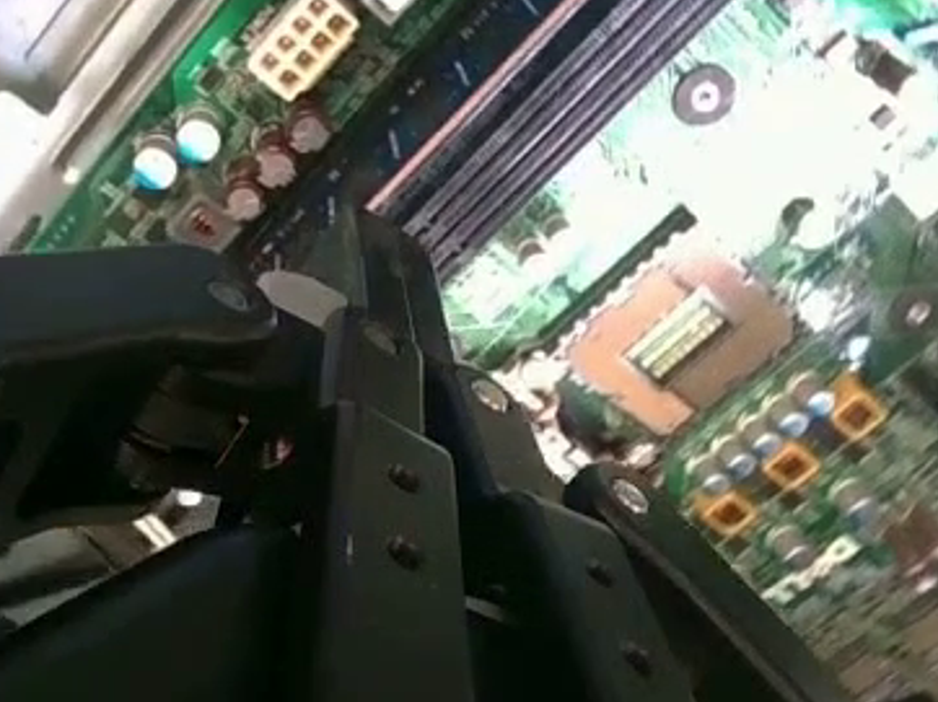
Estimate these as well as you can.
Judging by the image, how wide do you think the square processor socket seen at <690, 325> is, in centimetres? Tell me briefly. Looks like 3.9 centimetres.
